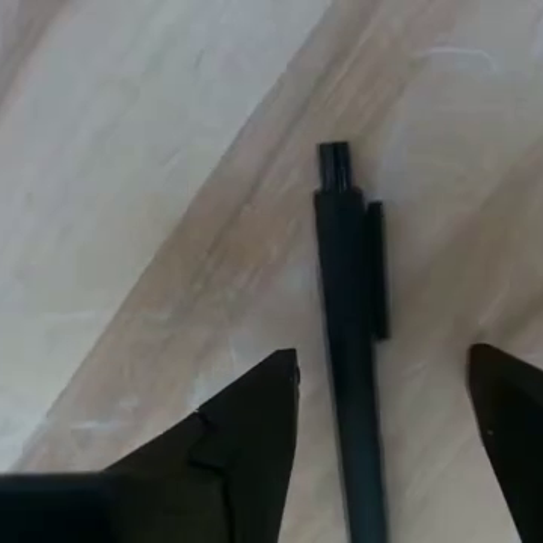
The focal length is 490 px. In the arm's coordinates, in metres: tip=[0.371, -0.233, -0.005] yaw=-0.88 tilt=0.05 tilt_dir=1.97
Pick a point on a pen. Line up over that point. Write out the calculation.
Pen: at (347, 302)
Going straight down, the gripper lands at: (380, 348)
Gap right in the picture ~ -0.008 m
Gap up in the picture ~ 0.013 m
Picture right, in the arm's axes = (cos(yaw), sin(yaw)) = (cos(-0.88), sin(-0.88)) = (0.637, -0.771)
Picture up, in the arm's axes = (-sin(yaw), cos(yaw)) = (0.771, 0.637)
Move = gap right * picture right + gap up * picture up = -0.008 * (0.637, -0.771) + 0.013 * (0.771, 0.637) = (0.005, 0.014) m
Goal = tip + move = (0.371, -0.233) + (0.005, 0.014) = (0.376, -0.219) m
Distance to move = sqrt(0.005**2 + 0.014**2) = 0.015 m
Already lined up (within 0.02 m)? 0.015 < 0.02, so yes
